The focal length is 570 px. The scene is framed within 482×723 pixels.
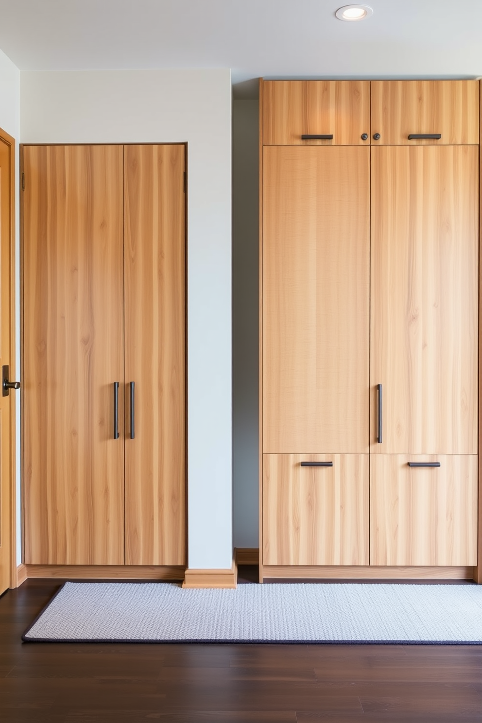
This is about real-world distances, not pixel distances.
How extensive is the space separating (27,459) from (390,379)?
197 cm

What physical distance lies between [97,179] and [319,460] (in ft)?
6.17

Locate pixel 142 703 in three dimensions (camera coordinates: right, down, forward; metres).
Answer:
(-0.35, 1.21, 2.03)

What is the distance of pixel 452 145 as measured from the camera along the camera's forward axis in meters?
2.99

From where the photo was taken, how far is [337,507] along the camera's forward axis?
3027 millimetres

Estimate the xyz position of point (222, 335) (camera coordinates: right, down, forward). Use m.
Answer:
(-0.10, -0.13, 3.00)

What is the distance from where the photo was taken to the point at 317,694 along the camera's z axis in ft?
6.83

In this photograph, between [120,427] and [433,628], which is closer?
[433,628]

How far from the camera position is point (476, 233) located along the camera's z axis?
3004 millimetres

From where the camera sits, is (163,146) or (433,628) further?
(163,146)

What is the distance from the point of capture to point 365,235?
2996 millimetres

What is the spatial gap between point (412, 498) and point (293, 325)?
43.6 inches

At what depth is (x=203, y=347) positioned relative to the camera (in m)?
3.01

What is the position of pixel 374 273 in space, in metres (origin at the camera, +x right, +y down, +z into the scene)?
(0.70, -0.46, 3.00)

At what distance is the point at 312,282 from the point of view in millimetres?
3002

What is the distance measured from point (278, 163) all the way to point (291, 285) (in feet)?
2.10

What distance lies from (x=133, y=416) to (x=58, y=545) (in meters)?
0.81

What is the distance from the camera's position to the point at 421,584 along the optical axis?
9.95 feet

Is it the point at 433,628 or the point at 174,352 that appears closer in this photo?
the point at 433,628

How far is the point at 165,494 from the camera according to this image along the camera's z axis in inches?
120

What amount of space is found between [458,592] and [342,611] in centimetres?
68
